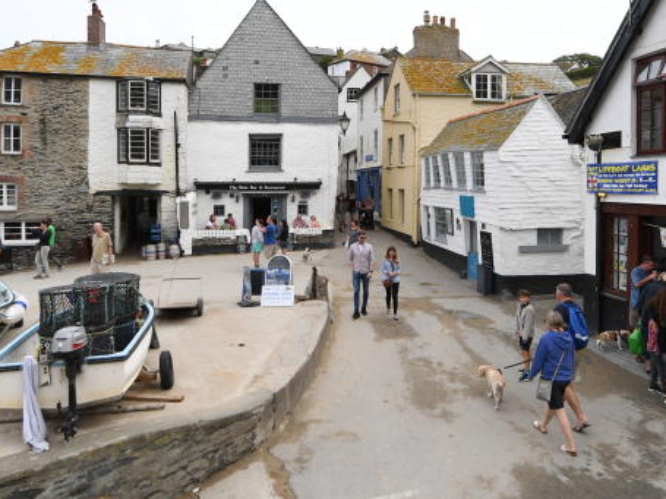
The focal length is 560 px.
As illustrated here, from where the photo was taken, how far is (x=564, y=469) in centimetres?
736

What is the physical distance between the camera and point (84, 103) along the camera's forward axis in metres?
23.5

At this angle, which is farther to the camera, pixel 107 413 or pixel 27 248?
pixel 27 248

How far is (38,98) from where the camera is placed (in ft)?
75.7

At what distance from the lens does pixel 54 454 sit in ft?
21.7

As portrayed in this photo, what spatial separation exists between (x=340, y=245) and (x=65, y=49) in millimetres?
15745

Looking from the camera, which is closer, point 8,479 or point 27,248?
point 8,479

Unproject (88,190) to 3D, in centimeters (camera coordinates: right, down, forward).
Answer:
(-1036, -264, 2397)

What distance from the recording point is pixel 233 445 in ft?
26.1

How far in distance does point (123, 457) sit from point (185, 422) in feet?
2.63

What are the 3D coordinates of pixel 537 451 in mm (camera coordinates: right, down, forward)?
(2794, 2679, 7827)

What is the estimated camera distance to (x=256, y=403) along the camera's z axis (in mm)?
8214

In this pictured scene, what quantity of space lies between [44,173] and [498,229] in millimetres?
18432

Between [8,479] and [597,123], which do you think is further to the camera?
[597,123]

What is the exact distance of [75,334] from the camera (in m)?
6.90

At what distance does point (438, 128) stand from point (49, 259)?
18246 millimetres

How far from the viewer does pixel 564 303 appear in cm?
870

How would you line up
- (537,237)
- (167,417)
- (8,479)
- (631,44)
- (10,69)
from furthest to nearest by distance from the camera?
(10,69) → (537,237) → (631,44) → (167,417) → (8,479)

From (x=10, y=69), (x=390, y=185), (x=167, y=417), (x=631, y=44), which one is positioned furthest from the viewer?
(x=390, y=185)

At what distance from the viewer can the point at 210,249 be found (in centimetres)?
2574

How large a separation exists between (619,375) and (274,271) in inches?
326

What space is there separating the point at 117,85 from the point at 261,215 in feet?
28.0

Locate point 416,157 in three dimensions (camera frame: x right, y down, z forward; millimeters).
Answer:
(4014, -4523, 26130)
